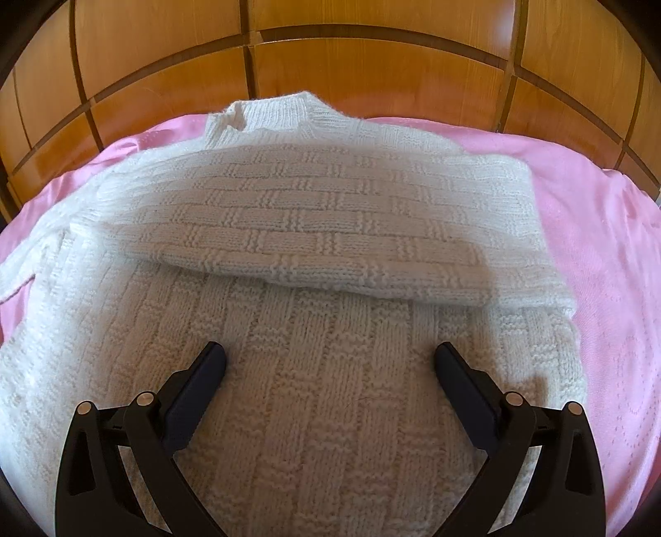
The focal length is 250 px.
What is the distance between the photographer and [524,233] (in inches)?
4.76

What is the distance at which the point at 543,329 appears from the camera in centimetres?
9.5

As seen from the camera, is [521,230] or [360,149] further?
[360,149]

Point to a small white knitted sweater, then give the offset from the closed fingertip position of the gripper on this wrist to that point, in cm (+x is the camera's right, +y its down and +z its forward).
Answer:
(314, 231), offset (-0.8, -5.7, -1.1)

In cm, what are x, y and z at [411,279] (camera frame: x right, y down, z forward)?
(3.6, 0.2, 10.4)

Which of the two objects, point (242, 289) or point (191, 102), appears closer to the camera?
point (242, 289)

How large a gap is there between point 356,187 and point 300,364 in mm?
101

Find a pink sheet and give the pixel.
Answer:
(598,231)

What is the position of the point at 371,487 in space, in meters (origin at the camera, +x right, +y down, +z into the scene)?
(0.015, 0.073, 0.063)

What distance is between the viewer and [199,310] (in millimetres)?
106

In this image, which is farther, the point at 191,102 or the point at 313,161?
the point at 191,102

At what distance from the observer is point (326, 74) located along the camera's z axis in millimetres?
259

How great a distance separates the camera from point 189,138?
26.7 cm

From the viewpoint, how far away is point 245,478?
6.6 cm

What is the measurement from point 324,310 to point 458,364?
0.059 m

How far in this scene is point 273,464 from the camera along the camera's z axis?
0.070 meters

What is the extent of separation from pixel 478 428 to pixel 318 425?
2.24 inches

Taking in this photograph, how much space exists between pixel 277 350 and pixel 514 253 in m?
0.132

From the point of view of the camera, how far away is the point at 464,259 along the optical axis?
11.0 centimetres
